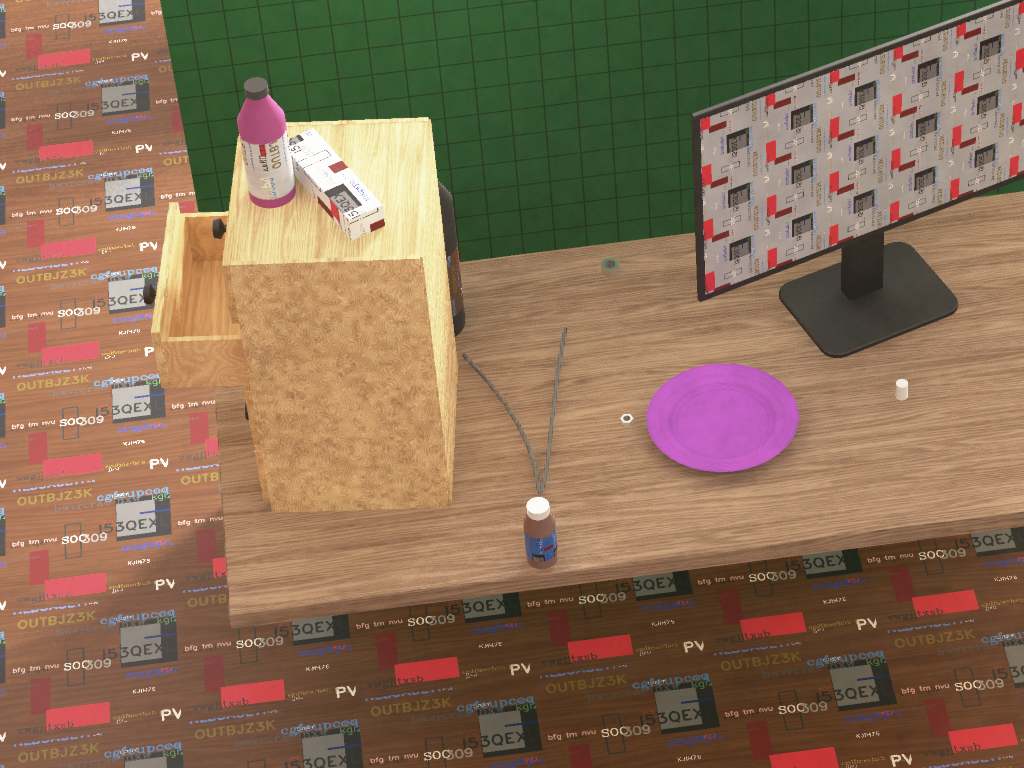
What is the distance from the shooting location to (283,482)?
14.302 ft

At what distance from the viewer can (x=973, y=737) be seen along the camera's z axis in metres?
4.92

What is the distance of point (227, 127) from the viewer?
15.821 ft

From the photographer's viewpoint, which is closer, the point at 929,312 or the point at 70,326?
the point at 929,312

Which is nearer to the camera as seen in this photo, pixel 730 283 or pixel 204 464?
pixel 730 283

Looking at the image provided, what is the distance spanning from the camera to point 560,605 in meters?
5.17

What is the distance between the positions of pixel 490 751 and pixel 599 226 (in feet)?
2.75

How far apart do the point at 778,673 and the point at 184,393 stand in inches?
47.45

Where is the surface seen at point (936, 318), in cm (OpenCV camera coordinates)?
(60.6, -9.4, 457.6)

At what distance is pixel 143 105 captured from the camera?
20.125 ft

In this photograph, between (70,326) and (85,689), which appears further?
(70,326)

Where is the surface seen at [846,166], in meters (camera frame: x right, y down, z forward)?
(0.460, -0.299, 4.411)

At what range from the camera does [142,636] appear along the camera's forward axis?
5.18m

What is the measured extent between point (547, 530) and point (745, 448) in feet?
1.13

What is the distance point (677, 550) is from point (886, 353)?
1.552 ft

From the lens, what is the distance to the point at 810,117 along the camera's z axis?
431.8 cm

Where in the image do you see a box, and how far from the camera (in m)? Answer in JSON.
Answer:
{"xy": [335, 185], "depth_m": 4.117}

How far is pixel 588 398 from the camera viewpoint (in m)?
4.52
